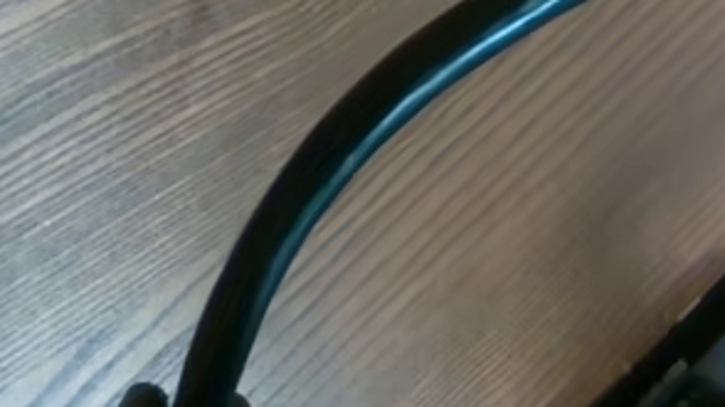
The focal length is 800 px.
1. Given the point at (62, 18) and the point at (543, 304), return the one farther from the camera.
The point at (543, 304), by depth.
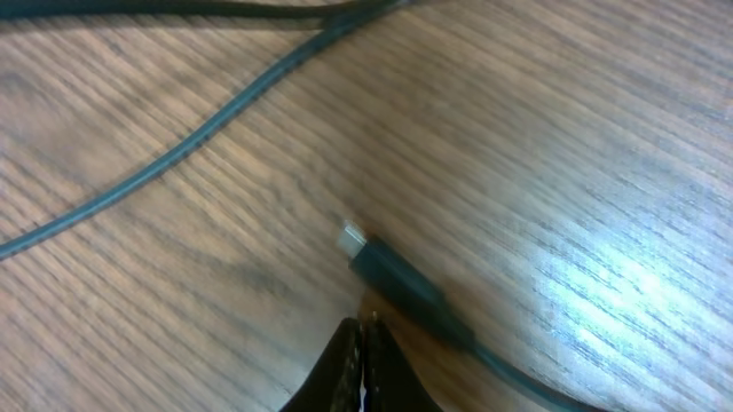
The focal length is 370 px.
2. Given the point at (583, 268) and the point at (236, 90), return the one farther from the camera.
The point at (236, 90), by depth.
